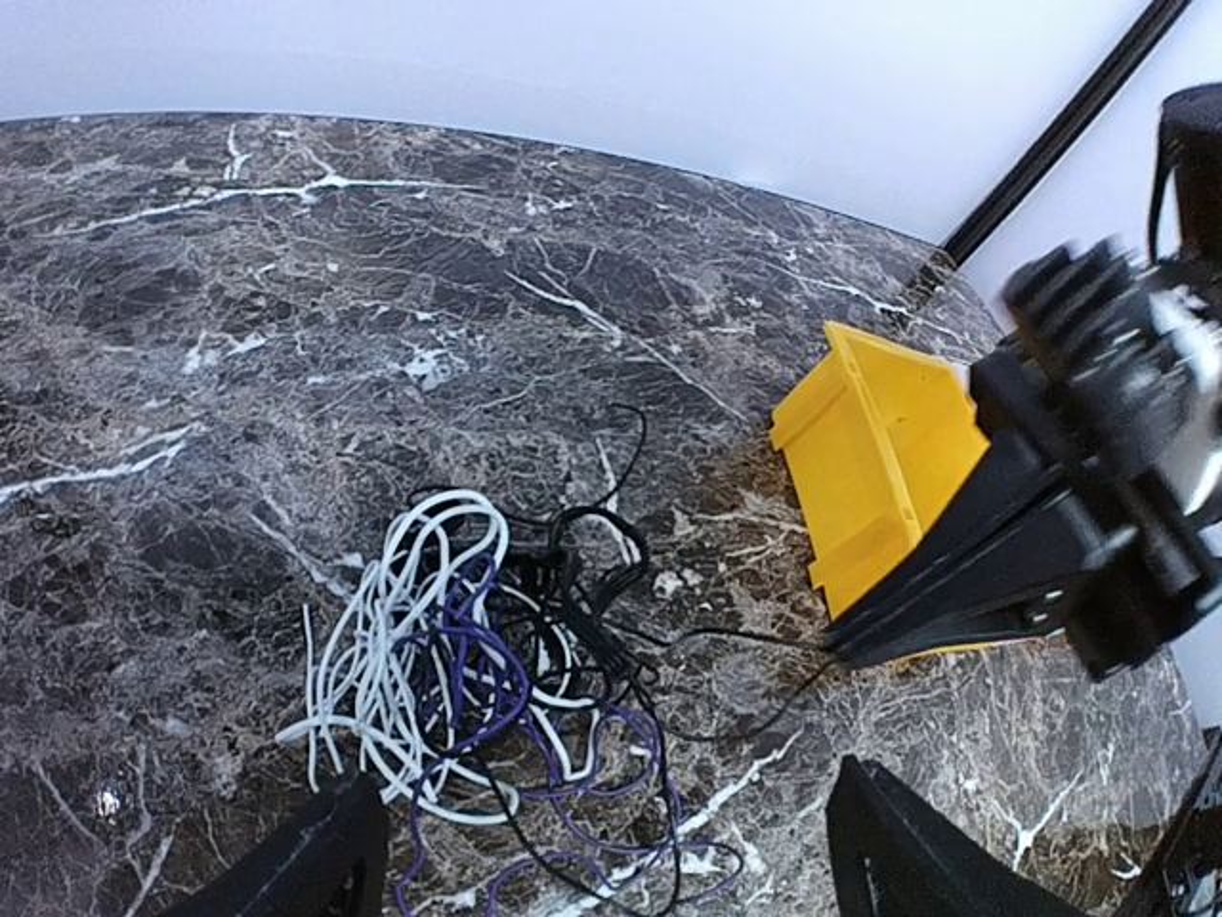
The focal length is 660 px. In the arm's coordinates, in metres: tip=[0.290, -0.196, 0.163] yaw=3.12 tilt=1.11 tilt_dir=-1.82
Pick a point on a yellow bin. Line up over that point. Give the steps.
Yellow bin: at (881, 440)
Spot straight below the gripper: (440, 844)
Gap right in the image ~ 0.179 m
Gap up in the image ~ 0.177 m
Image right, in the arm's axes = (cos(yaw), sin(yaw)) = (cos(3.12), sin(3.12)) = (-1.000, 0.022)
Image up, in the arm's axes = (-sin(yaw), cos(yaw)) = (-0.022, -1.000)
Move = gap right * image right + gap up * image up = 0.179 * (-1.000, 0.022) + 0.177 * (-0.022, -1.000) = (-0.183, -0.173) m
New position = tip + move = (0.290, -0.196) + (-0.183, -0.173) = (0.107, -0.369) m
Length of the move = sqrt((-0.183)**2 + (-0.173)**2) = 0.252 m
Already lined up (within 0.02 m)? 0.252 >= 0.02, so no
